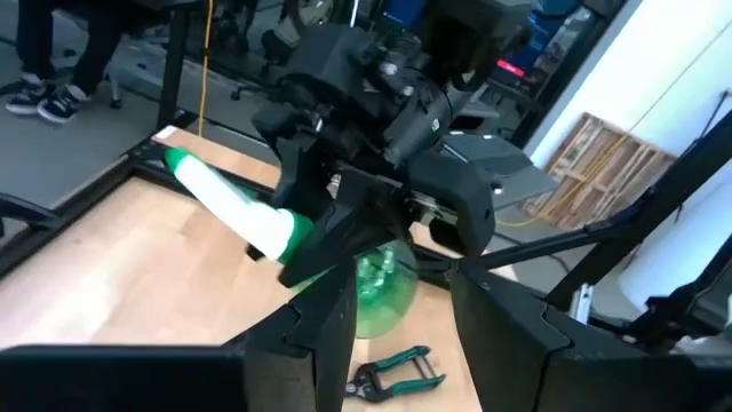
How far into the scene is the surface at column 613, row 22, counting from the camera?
I'd estimate 117.6 inches.
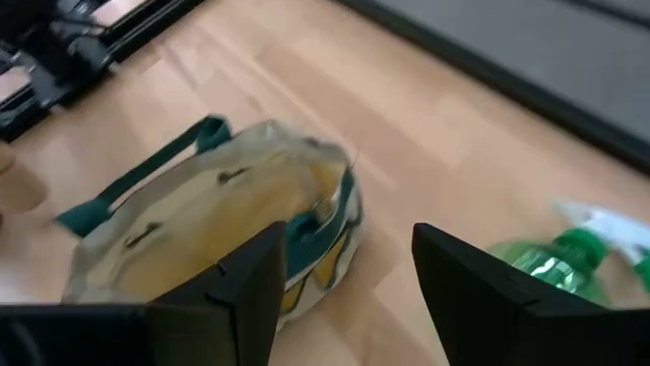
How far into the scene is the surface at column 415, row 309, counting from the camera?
I'd estimate 11.0 inches.
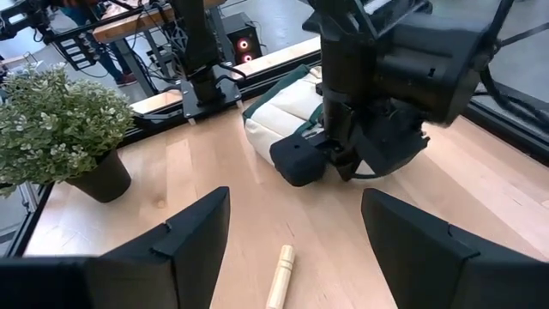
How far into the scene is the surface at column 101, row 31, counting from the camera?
I'd estimate 59.9 inches.
